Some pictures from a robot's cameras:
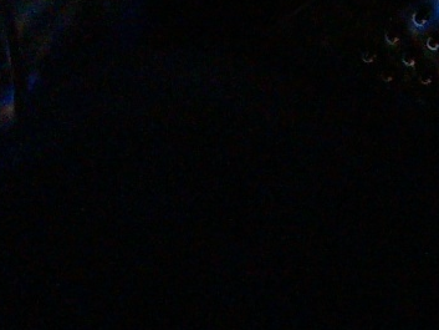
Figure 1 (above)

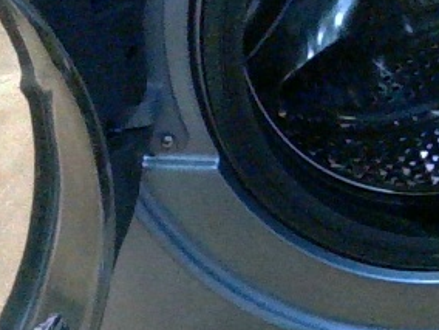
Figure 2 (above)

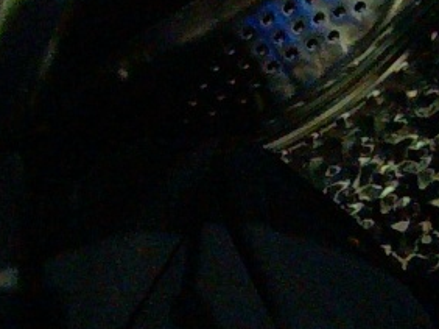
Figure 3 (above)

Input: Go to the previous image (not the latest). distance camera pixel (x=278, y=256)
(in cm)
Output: Seen from the camera, pixel (x=278, y=256) lies at a depth of 51 cm.
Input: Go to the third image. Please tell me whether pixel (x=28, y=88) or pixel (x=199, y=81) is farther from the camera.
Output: Comparing pixel (x=28, y=88) with pixel (x=199, y=81), the object at greater depth is pixel (x=199, y=81).
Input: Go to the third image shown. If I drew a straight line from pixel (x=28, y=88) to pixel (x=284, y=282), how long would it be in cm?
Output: The distance separating pixel (x=28, y=88) and pixel (x=284, y=282) is roughly 25 cm.
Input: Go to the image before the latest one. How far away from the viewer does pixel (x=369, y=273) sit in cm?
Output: The camera depth at pixel (x=369, y=273) is 52 cm.
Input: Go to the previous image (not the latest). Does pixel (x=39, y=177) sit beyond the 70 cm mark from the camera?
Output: nope
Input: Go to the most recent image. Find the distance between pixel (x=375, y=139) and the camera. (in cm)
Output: Along the camera's viewing axis, pixel (x=375, y=139) is 48 cm out.
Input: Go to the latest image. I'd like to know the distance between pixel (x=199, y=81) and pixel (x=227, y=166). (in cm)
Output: The 3D distance between pixel (x=199, y=81) and pixel (x=227, y=166) comes to 19 cm.
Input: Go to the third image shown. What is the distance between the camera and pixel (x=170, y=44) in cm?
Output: Pixel (x=170, y=44) is at a depth of 44 cm.
